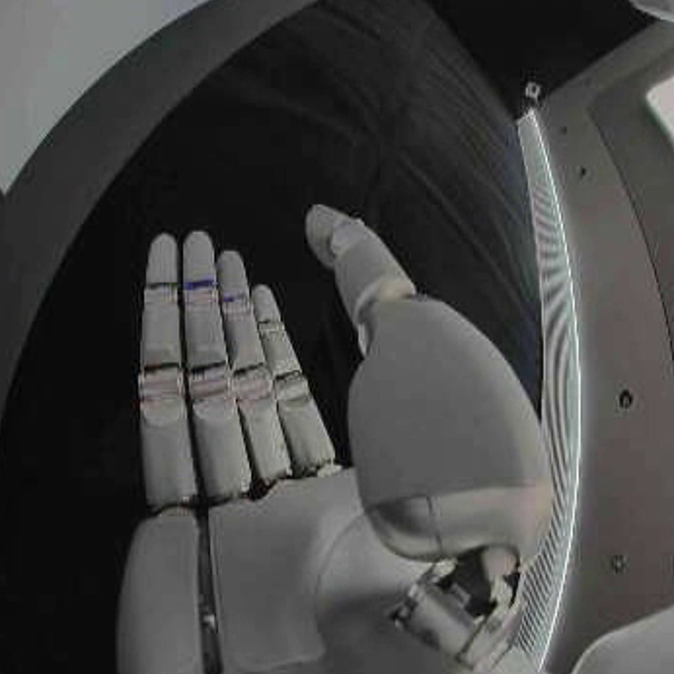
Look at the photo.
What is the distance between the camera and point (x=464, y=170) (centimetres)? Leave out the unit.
126.7
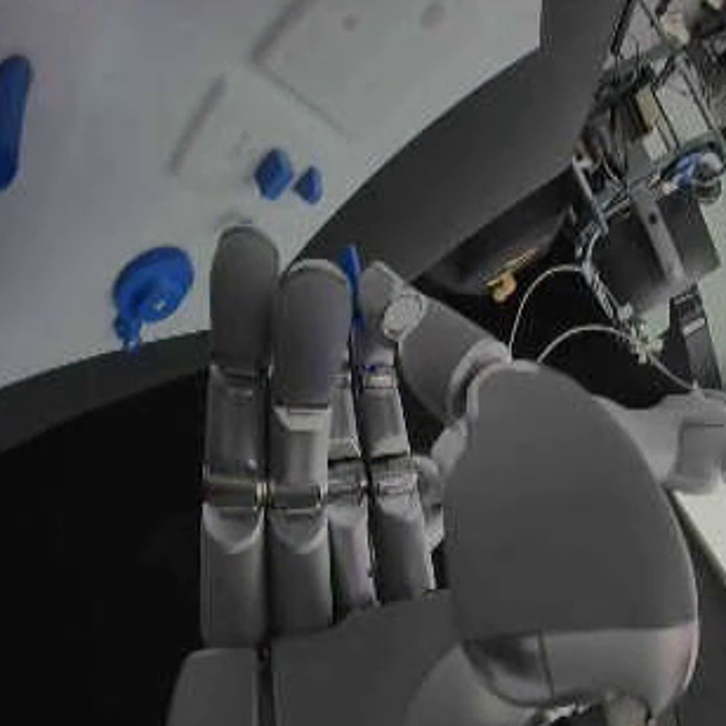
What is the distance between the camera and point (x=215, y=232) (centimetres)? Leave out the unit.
22.6
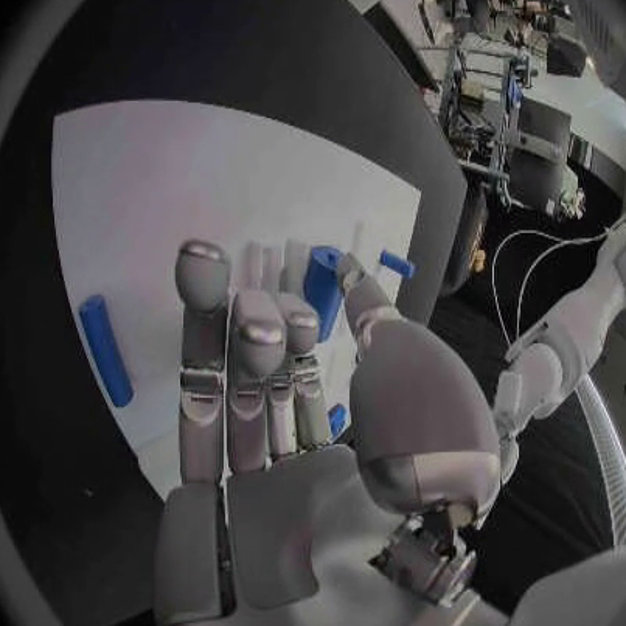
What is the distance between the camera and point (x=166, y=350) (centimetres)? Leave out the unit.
11.3
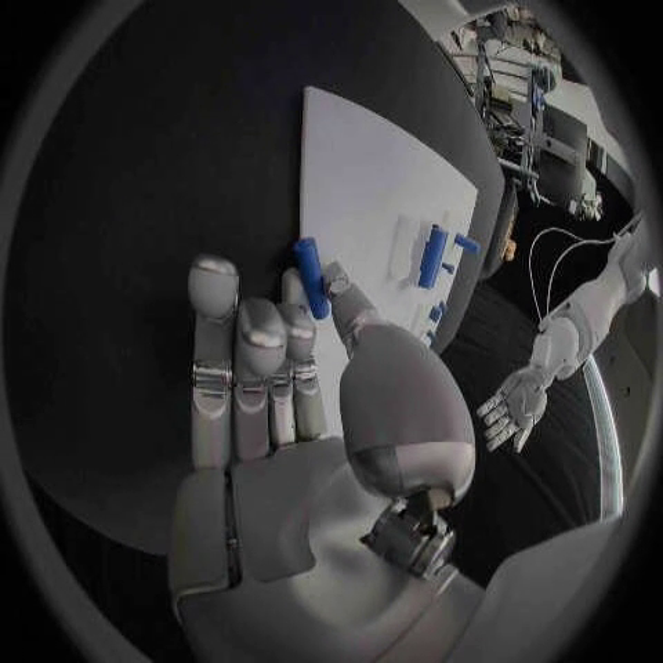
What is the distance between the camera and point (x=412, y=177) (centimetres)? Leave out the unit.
14.7
